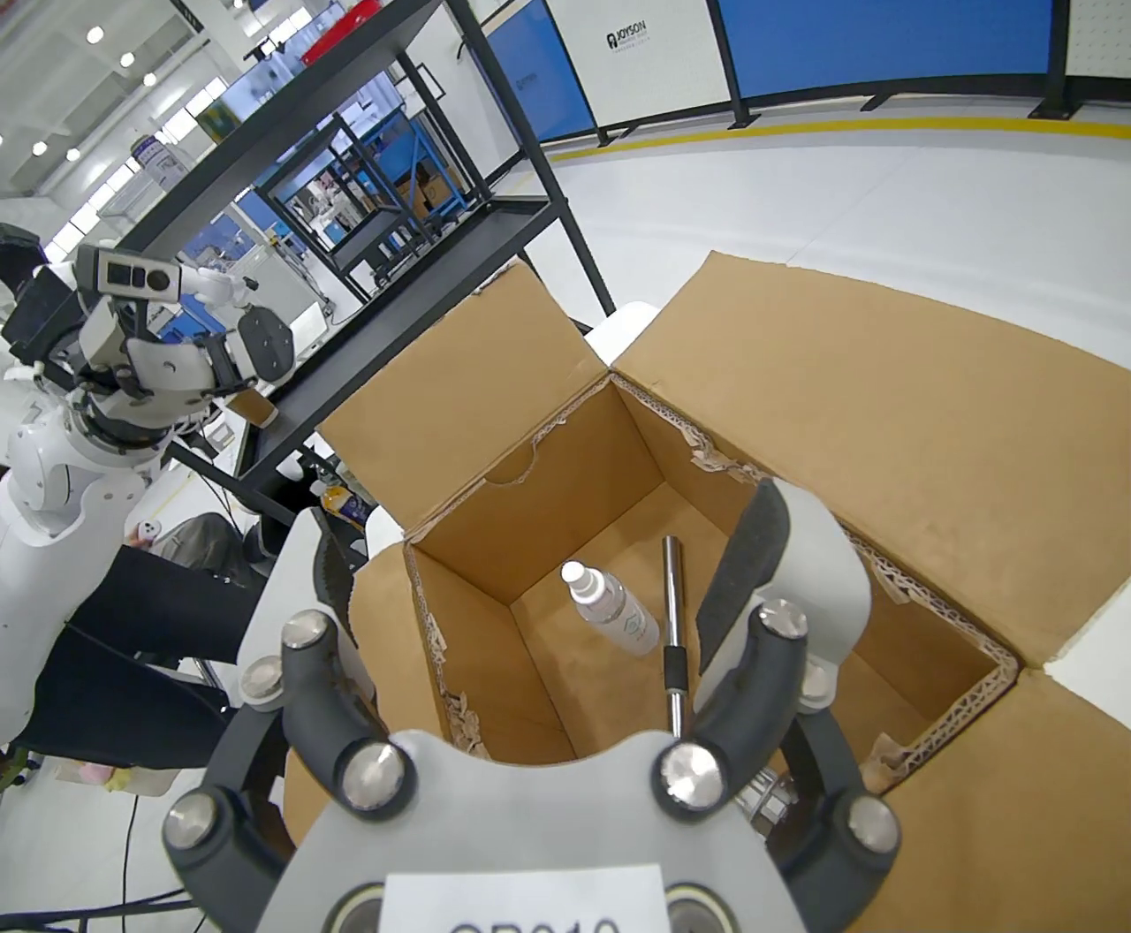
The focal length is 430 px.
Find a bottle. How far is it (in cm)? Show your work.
Pixel: (611, 604)
Opposite edges: (591, 624), (626, 589)
Apparent span = sqrt((626 - 591)**2 + (624 - 589)**2) = 49 px
True span ~ 3.6 cm
Distance = focal length * true span / apparent span = 430 * 3.6 / 49 = 31.6 cm
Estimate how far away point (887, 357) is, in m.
0.21
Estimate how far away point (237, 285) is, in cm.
123.4
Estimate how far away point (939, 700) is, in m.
0.21
